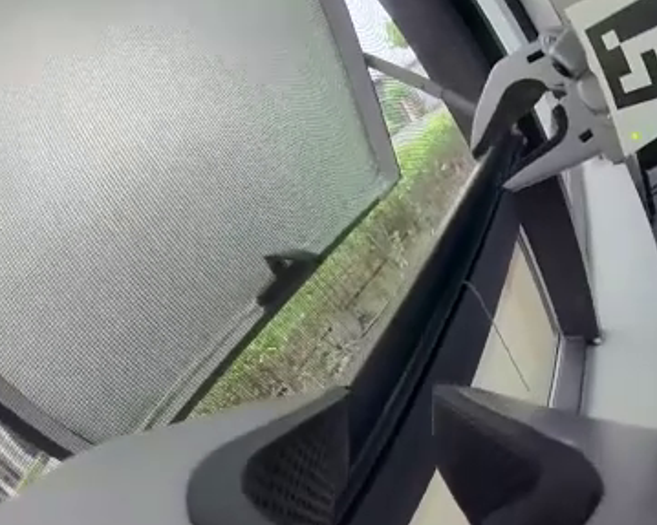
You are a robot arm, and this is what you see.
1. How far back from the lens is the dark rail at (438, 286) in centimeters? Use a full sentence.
The range from the camera to the dark rail at (438, 286) is 20.5 centimetres.
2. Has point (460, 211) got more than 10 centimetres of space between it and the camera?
yes
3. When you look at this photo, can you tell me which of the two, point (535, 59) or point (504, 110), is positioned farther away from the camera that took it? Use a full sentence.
Comparing how far point (535, 59) and point (504, 110) are from the camera, the farther is point (504, 110).
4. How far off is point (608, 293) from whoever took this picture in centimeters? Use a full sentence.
Point (608, 293) appears at a camera distance of 66.2 centimetres.
